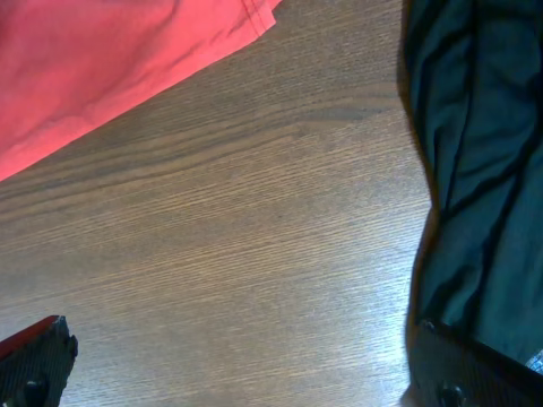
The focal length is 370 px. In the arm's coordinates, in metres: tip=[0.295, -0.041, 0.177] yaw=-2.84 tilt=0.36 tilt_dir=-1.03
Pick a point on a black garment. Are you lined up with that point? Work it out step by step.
Black garment: at (507, 55)
Where the gripper would land: (263, 228)
Gap right in the image ≈ 0.156 m
Gap up in the image ≈ 0.119 m
Image right, in the arm's axes = (cos(yaw), sin(yaw)) = (cos(-2.84), sin(-2.84)) = (-0.955, -0.297)
Image up, in the arm's axes = (-sin(yaw), cos(yaw)) = (0.297, -0.955)
Move = gap right * image right + gap up * image up = 0.156 * (-0.955, -0.297) + 0.119 * (0.297, -0.955) = (-0.114, -0.160) m
New position = tip + move = (0.295, -0.041) + (-0.114, -0.160) = (0.181, -0.201) m
Length of the move = sqrt((-0.114)^2 + (-0.160)^2) = 0.196 m
Lined up (within 0.02 m)? 0.196 >= 0.02, so no
